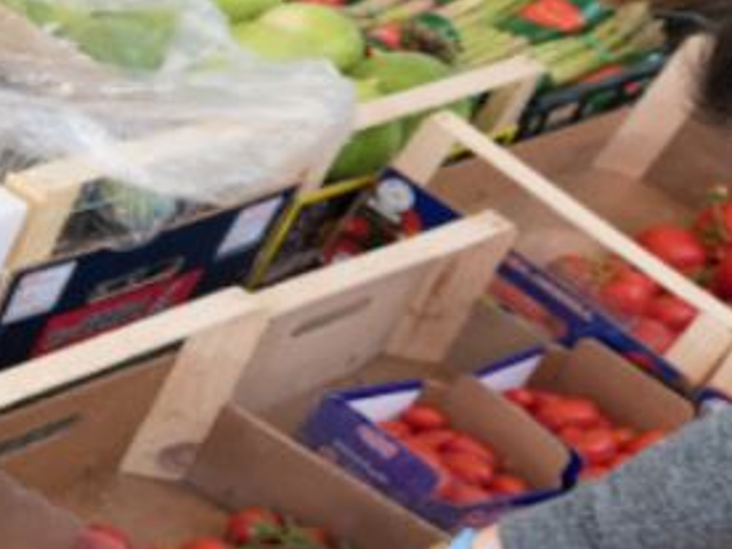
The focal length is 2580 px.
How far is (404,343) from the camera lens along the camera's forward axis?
323 cm

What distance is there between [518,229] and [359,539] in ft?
2.50

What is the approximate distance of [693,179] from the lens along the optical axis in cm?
396

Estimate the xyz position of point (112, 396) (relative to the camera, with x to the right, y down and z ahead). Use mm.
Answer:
(-261, 127, 2718)

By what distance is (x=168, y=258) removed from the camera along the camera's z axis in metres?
2.97

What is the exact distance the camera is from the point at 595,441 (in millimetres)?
3146

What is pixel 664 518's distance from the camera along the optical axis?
2.38 meters

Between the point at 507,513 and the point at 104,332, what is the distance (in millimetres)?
511

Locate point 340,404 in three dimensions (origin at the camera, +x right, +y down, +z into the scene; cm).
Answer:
(-3, 15, 290)

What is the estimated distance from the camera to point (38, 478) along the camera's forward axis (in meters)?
2.72

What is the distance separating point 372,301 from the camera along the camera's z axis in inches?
121

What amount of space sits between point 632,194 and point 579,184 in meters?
0.09

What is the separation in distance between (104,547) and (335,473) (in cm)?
43

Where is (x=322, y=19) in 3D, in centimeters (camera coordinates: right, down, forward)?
(-6, -36, 369)

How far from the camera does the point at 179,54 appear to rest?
3.19 m

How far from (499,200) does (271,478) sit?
755mm

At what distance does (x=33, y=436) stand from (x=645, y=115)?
154cm

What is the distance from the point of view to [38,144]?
285 centimetres
